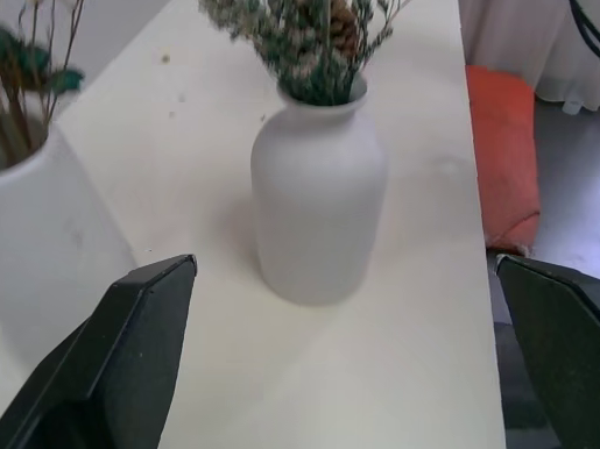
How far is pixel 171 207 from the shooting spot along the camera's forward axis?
355mm

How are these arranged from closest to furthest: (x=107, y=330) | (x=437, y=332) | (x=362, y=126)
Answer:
(x=107, y=330)
(x=362, y=126)
(x=437, y=332)

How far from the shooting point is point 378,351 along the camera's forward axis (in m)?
0.273

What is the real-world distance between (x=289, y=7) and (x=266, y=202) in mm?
101

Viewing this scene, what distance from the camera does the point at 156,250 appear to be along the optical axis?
1.073 feet

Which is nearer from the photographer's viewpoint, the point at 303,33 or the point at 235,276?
the point at 303,33

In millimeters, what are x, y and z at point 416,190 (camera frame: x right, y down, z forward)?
(94, -28, 371)

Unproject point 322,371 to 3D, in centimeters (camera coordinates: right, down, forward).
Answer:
(1.3, 8.6, 26.6)

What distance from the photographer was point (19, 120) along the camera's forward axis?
195 millimetres

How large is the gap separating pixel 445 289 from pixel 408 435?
0.103 m

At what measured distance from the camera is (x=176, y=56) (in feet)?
1.689

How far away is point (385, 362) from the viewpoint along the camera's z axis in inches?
10.59

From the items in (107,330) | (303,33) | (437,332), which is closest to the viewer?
(107,330)

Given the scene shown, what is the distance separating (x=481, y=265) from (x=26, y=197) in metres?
0.274

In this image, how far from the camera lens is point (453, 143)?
0.416 m

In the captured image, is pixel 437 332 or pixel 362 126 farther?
pixel 437 332

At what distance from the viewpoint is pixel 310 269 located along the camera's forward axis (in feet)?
0.882

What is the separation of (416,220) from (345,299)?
0.303ft

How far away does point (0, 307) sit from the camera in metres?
0.208

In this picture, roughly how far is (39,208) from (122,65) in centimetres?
36.4

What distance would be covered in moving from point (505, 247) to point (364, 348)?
1.224 metres

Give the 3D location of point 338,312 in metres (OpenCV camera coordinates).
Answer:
(0.024, 0.056, 0.293)

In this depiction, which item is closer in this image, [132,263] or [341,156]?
[341,156]
